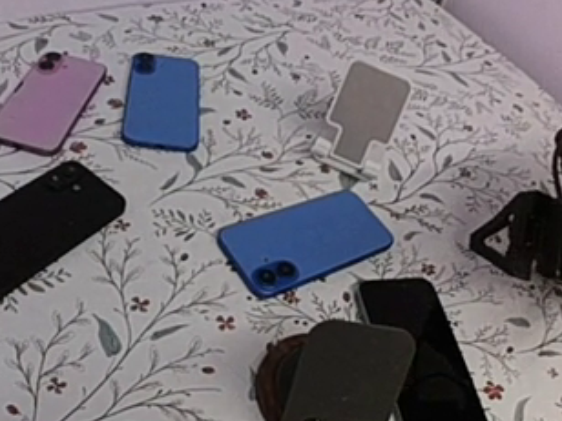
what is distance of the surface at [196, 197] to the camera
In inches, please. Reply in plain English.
Measured from the camera, the surface at [196, 197] is 20.4in away.
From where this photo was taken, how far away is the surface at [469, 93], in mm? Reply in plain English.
The camera sees the surface at [469, 93] at a depth of 776mm.
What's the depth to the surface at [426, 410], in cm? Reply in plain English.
The surface at [426, 410] appears at a camera distance of 41.9cm.
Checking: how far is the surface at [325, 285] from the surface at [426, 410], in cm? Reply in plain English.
As the crow flies, the surface at [325, 285] to the surface at [426, 410] is 12.8cm.
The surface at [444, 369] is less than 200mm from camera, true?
no
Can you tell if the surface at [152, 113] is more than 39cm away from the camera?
yes
